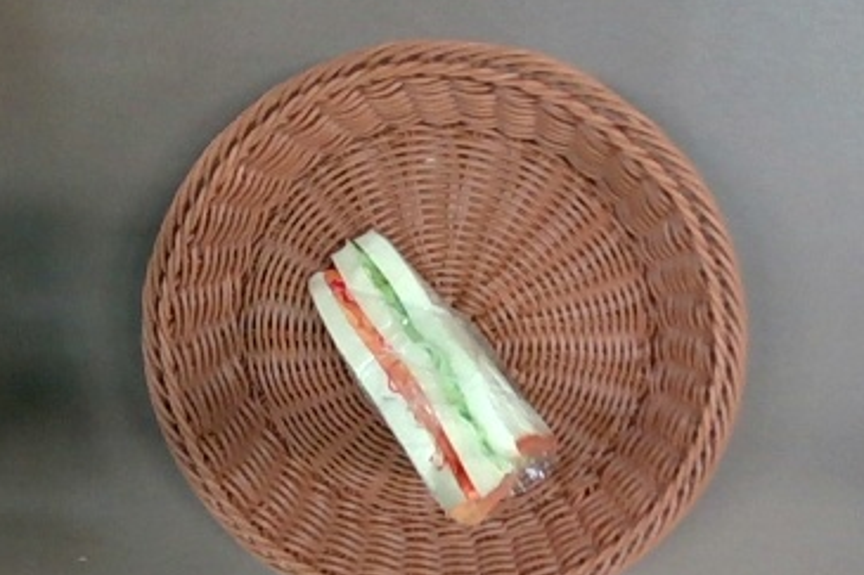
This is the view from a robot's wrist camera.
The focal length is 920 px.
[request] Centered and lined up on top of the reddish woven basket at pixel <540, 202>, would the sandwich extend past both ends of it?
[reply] no
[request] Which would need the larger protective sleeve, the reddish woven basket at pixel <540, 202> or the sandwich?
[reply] the reddish woven basket
